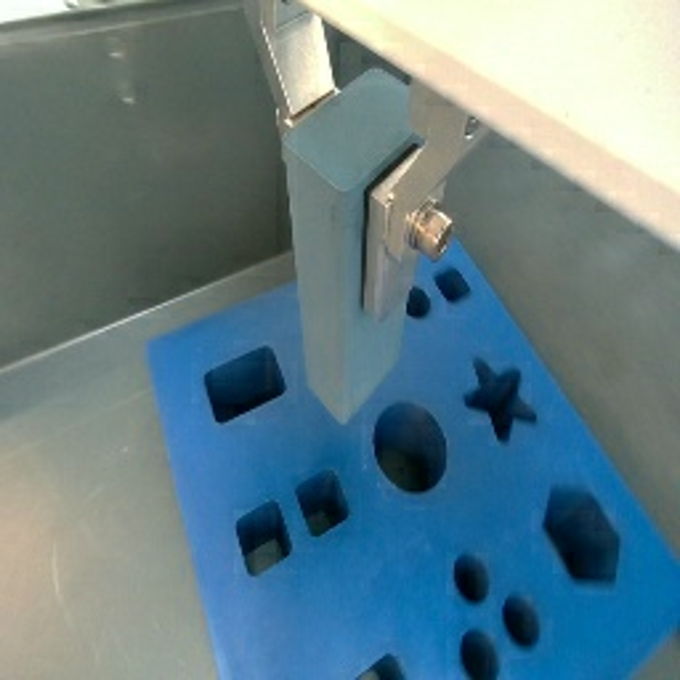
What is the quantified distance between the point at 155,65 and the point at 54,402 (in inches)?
7.10

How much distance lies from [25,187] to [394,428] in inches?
9.94

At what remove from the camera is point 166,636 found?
8.85 inches

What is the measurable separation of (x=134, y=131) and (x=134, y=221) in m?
0.047

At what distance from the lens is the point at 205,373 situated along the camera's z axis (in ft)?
0.801

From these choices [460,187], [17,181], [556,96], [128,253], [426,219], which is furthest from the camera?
[460,187]

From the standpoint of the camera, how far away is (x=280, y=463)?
0.223m

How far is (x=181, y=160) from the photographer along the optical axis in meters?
0.289

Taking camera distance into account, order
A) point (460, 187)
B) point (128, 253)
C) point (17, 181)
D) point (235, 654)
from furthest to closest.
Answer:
point (460, 187) > point (128, 253) > point (17, 181) > point (235, 654)

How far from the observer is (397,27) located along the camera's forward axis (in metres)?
0.076

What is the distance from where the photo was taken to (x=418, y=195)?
108 millimetres

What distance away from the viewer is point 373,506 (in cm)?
21.8

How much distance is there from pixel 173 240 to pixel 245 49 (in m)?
0.114

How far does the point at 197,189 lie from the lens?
0.994 ft

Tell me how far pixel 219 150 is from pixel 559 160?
27.3cm

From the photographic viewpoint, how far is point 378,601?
0.646ft

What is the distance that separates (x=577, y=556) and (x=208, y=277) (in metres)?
0.297

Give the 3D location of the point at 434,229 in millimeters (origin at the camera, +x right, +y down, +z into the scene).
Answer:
(27, -22, 110)

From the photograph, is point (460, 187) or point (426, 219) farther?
point (460, 187)

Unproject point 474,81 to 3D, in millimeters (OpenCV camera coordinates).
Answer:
(24, -33, 69)

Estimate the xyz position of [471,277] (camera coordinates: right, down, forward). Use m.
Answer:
(0.102, -0.034, 0.303)

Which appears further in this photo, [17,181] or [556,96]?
[17,181]

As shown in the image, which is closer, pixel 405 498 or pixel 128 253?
pixel 405 498
